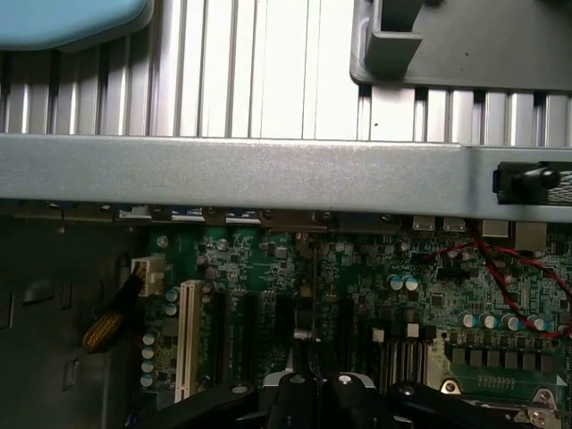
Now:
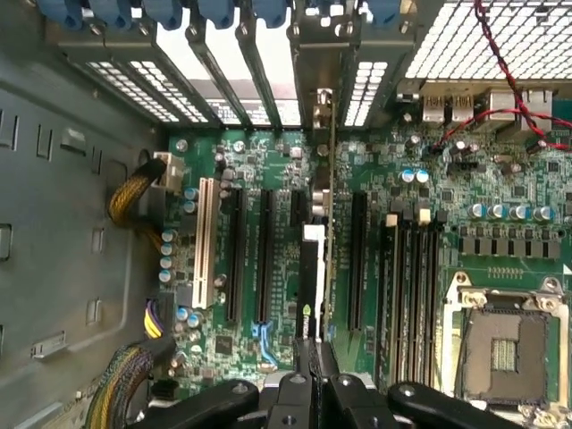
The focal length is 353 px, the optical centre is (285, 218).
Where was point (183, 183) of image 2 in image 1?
[165, 281]
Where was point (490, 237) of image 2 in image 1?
[481, 345]
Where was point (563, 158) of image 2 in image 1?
[558, 264]
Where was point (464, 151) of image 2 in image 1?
[455, 258]
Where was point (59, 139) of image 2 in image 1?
[21, 299]
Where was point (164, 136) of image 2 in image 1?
[144, 231]
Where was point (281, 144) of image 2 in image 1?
[265, 242]
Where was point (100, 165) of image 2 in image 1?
[71, 297]
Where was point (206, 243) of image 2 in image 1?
[188, 350]
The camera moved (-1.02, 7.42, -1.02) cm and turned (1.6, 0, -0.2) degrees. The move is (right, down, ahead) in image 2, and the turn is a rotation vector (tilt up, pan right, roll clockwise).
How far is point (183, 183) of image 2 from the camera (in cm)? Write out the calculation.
In image 1: (165, 281)
Lens distortion: small
Corrected for the turn = (165, 281) rotated by (-1.6, 0, 0.2) degrees = (164, 291)
Shift in y = 291 - 183 = 108 px
Pixels from centre = 291 - 218 = 73 px
Depth = (focal length * move down - pixels from centre * move ahead) / shift = (353 * 7.42 - 73 * (-1.02)) / 108 = (2619.26 - (-74.46)) / 108 = 2693.72 / 108 = 24.9 cm
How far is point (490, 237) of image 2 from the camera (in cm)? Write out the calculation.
In image 1: (481, 345)
Lens distortion: small
Corrected for the turn = (481, 345) rotated by (-1.6, 0, 0.2) degrees = (483, 357)
Shift in y = 357 - 237 = 120 px
Pixels from centre = 357 - 218 = 139 px
Depth = (focal length * move down - pixels from centre * move ahead) / shift = (353 * 7.42 - 139 * (-1.02)) / 120 = (2619.26 - (-141.78)) / 120 = 2761.04 / 120 = 23.0 cm
